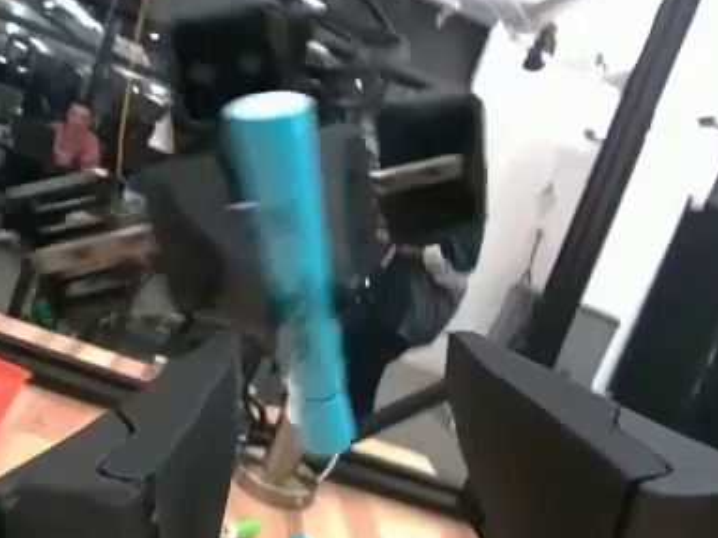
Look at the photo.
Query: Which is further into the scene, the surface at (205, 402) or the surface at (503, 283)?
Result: the surface at (503, 283)
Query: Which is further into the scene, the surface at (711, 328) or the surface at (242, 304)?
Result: the surface at (711, 328)
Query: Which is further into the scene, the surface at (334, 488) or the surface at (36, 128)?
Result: the surface at (36, 128)
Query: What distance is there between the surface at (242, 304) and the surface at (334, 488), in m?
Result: 0.60 m
